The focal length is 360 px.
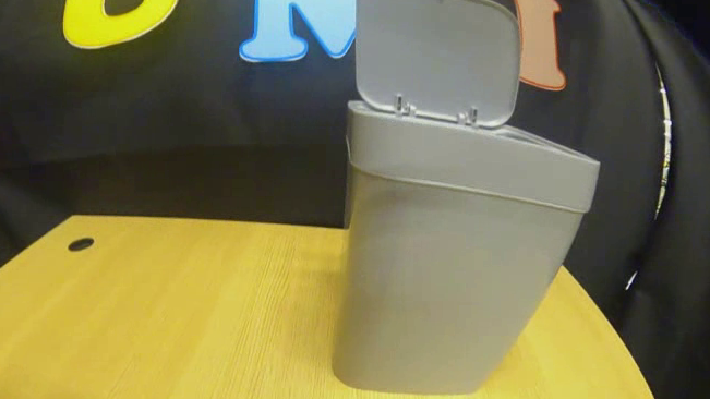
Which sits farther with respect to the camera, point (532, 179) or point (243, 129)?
point (243, 129)

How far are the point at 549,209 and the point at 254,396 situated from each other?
0.989 ft

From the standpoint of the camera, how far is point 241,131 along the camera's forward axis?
59.6cm

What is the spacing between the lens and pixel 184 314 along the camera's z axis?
0.34 metres

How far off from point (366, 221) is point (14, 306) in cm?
49.4

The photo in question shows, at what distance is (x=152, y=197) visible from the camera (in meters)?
0.63

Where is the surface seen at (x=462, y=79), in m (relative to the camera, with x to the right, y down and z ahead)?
(0.132, -0.164, 0.372)

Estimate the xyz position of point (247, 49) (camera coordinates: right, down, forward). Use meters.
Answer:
(-0.158, -0.305, 0.532)

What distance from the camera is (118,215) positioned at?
642 millimetres

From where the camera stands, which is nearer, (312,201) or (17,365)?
(17,365)

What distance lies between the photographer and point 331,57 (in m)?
0.55

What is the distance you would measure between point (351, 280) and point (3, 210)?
0.91m

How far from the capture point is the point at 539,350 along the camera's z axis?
0.38 metres

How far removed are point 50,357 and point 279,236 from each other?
1.419ft

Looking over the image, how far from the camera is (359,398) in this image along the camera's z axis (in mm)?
269

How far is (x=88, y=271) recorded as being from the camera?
0.40m

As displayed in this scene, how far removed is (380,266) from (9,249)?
37.87 inches

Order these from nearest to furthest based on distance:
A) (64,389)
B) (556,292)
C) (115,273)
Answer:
(64,389), (115,273), (556,292)

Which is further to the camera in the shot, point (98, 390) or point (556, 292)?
point (556, 292)

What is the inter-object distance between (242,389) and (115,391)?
5.02 inches

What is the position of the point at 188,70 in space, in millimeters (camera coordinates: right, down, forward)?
(-271, -285, 540)

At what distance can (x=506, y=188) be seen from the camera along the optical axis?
0.22m

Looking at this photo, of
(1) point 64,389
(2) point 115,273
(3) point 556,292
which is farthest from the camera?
(3) point 556,292
